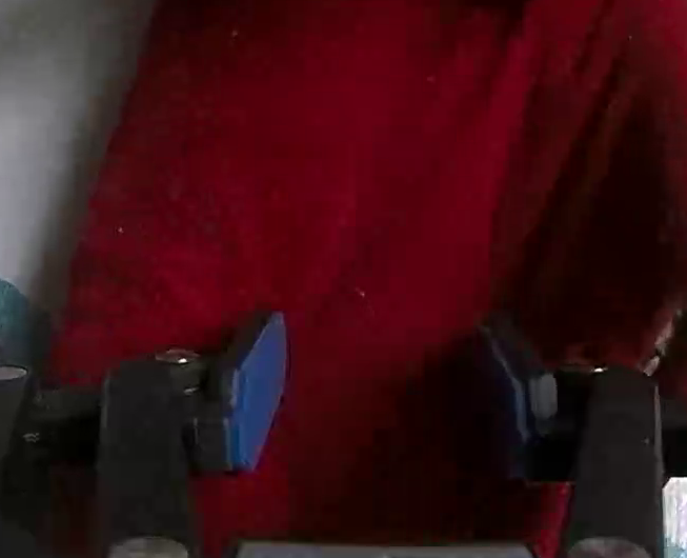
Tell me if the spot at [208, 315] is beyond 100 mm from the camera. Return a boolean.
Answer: True
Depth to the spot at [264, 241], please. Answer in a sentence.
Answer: The camera depth at the spot at [264, 241] is 160 mm.
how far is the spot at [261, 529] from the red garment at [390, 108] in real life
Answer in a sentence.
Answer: A straight line from the red garment at [390, 108] to the spot at [261, 529] would be 93 mm long.
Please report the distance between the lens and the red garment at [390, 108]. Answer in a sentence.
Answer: The distance between the lens and the red garment at [390, 108] is 171 mm.
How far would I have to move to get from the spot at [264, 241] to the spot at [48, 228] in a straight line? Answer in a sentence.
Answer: The spot at [264, 241] and the spot at [48, 228] are 83 mm apart.
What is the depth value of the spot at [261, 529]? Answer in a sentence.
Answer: The picture puts the spot at [261, 529] at a depth of 145 mm.
